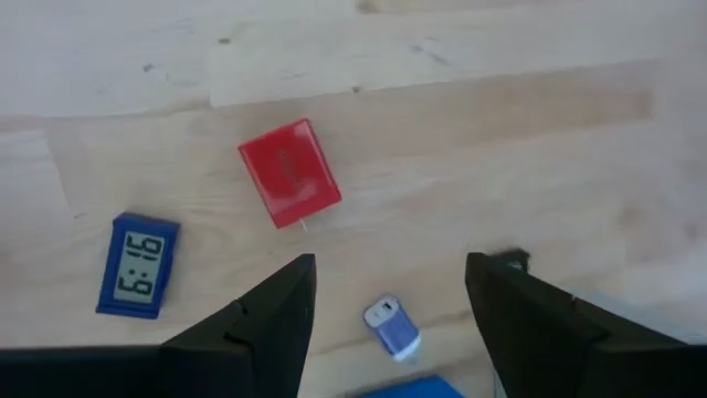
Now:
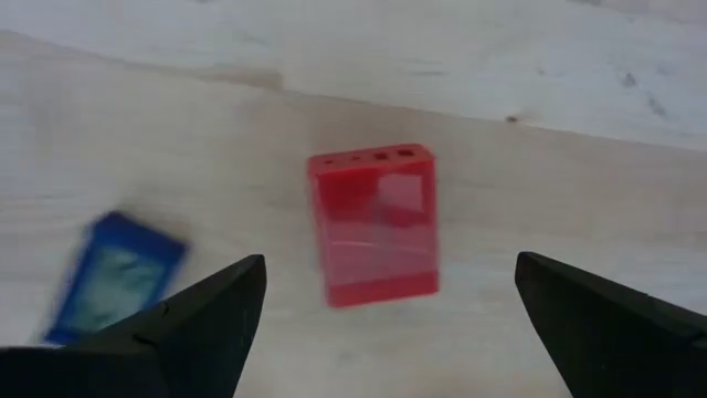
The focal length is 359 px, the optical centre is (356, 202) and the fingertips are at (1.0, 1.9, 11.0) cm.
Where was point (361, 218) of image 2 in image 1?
[277, 166]
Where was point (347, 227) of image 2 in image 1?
[271, 174]
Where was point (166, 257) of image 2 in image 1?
[166, 232]
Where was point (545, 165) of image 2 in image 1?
[387, 111]
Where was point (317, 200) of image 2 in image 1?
[247, 164]
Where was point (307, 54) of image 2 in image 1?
[220, 83]
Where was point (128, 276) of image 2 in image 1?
[143, 254]
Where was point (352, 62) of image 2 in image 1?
[248, 80]
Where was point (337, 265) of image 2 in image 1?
[273, 199]
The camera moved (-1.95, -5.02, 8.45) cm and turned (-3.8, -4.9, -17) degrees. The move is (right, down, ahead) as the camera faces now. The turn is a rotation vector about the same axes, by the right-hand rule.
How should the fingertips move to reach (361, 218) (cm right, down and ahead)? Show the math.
In image 1: (277, 166)
Lens distortion: small
Without the rotation = (277, 166) rotated by (3.8, 4.9, 17) degrees = (325, 126)
Shift in y = 126 − 218 = -92 px
Pixels from centre = 126 − 202 = -76 px
Depth = (focal length × move down − pixels from centre × move ahead) / shift = (359 × (-5.02) − (-76) × 8.45) / (-92) = (-1802.18 − (-642.2)) / (-92) = -1159.98 / (-92) = 12.6 cm
Right of the camera = (x − centre x) × depth / focal length = (361 − 356) × 12.6 / 359 = 0.2 cm
Down from the camera = (y − centre y) × depth / focal length = (218 − 202) × 12.6 / 359 = 0.6 cm
Offset = (right, down, depth) − fingertips = (0.2, 0.6, 12.6) − (1.0, 1.9, 11.0) = (-0.8, -1.3, 1.6) cm
Would the fingertips close on that exact spot? no
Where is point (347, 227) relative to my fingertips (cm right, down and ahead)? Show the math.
In image 1: (271, 174)
Lens distortion: small
Without the rotation = (271, 174) rotated by (3.8, 4.9, 17) degrees = (317, 132)
Shift in y = 132 − 227 = -95 px
Pixels from centre = 132 − 202 = -70 px
Depth = (focal length × move down − pixels from centre × move ahead) / shift = (359 × (-5.02) − (-70) × 8.45) / (-95) = (-1802.18 − (-591.5)) / (-95) = -1210.68 / (-95) = 12.7 cm
Right of the camera = (x − centre x) × depth / focal length = (347 − 356) × 12.7 / 359 = -0.3 cm
Down from the camera = (y − centre y) × depth / focal length = (227 − 202) × 12.7 / 359 = 0.9 cm
Offset = (right, down, depth) − fingertips = (-0.3, 0.9, 12.7) − (1.0, 1.9, 11.0) = (-1.3, -1.0, 1.7) cm
Would the fingertips close on that exact spot? no
